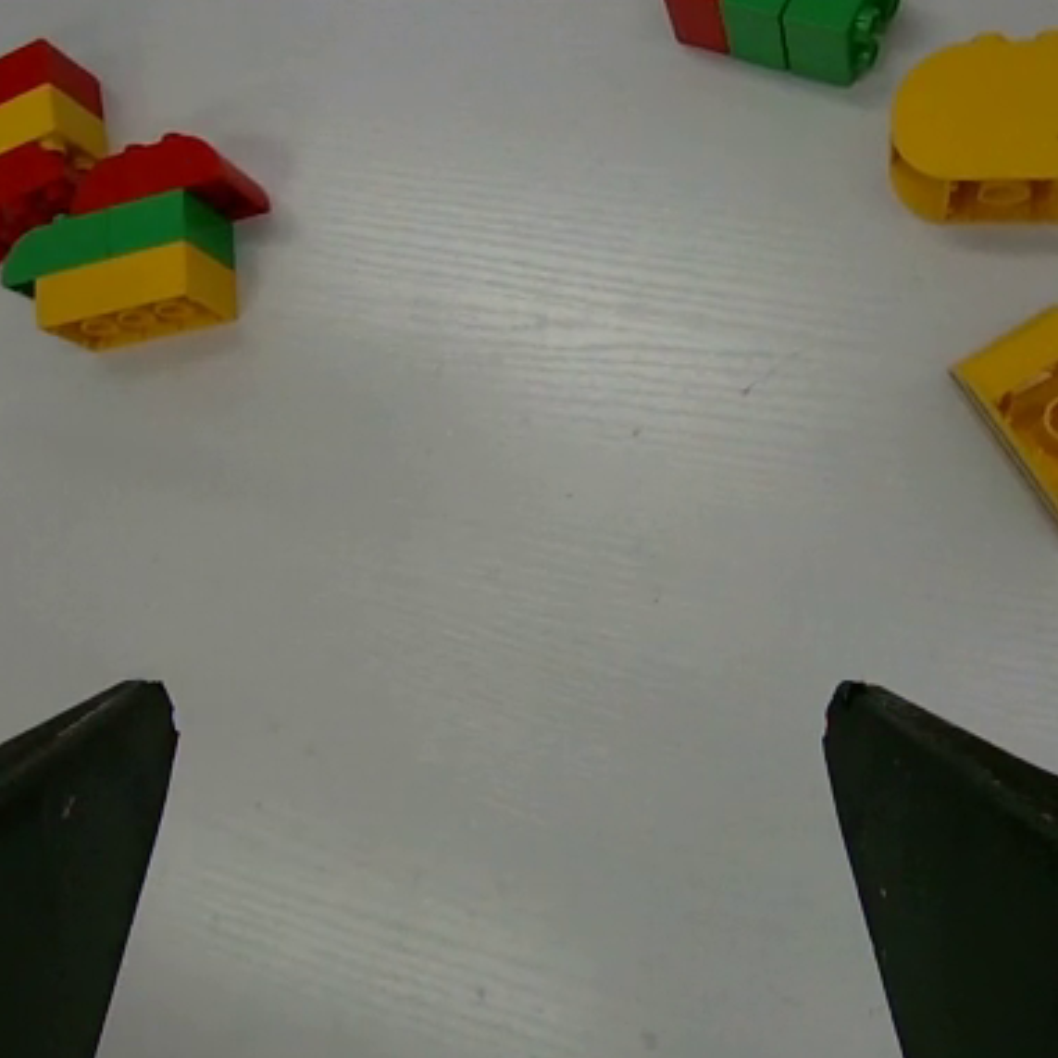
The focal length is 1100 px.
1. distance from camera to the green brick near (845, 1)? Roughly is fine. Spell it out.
three hundred one millimetres
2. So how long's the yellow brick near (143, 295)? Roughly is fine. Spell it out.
seventy-one millimetres
